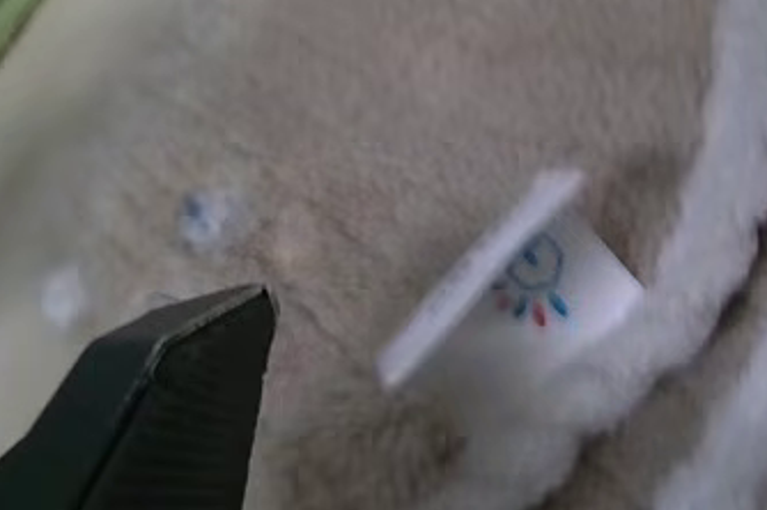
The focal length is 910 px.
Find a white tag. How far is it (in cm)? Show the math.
Location: (543, 288)
Edge pixels: (462, 260), (566, 361)
Span in pixels = √((566 − 462)² + (361 − 260)²) = 145 px
Real span ≈ 1.6 cm
Depth = focal length × real span / span in pixels = 910 × 1.6 / 145 = 10.0 cm
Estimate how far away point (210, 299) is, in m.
0.092
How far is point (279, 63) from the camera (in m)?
0.155
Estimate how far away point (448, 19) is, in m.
0.128
